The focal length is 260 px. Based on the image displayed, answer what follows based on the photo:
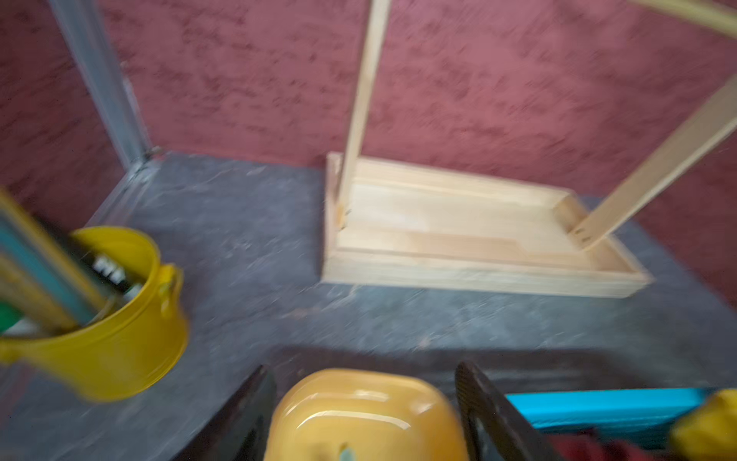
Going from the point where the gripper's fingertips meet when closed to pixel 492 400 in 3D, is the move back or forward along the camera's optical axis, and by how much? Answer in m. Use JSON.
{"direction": "back", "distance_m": 0.022}

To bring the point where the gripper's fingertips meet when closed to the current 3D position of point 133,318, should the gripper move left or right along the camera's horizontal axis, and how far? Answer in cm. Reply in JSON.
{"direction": "left", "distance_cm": 17.3}

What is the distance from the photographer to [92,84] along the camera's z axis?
1.239ft

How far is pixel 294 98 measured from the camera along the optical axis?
0.456 m

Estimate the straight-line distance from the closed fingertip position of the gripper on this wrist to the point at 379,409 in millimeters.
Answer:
199

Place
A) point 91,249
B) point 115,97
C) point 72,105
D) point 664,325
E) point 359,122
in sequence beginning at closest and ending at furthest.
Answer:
point 91,249
point 359,122
point 72,105
point 115,97
point 664,325

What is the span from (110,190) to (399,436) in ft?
1.824

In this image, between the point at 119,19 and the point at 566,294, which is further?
the point at 566,294

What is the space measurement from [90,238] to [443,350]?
1.236 feet

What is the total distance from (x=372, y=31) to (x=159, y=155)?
1.474 feet

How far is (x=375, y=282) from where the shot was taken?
0.372m

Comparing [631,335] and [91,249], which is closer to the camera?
[91,249]

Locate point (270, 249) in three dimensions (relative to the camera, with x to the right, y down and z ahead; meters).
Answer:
(-0.139, 0.028, 0.377)

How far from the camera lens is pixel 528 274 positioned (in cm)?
39.8

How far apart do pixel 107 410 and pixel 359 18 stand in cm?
52.2

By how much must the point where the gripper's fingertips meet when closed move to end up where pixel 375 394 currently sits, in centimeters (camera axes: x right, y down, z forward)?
(0.9, 9.3, 14.5)

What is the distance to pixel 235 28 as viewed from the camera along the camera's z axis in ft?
1.246

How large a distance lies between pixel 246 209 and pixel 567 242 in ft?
2.092

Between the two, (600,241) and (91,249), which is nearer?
(91,249)

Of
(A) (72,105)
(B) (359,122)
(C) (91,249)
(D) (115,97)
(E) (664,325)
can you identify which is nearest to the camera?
(C) (91,249)

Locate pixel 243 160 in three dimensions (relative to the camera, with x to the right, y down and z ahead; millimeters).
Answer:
(-249, -131, 527)

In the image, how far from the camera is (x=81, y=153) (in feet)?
1.230

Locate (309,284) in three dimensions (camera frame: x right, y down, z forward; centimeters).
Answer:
(-7.7, 7.2, 35.3)

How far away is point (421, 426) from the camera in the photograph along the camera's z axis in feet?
0.827

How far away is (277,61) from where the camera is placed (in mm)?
414

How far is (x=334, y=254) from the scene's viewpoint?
0.330 meters

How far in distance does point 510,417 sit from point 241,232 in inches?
15.44
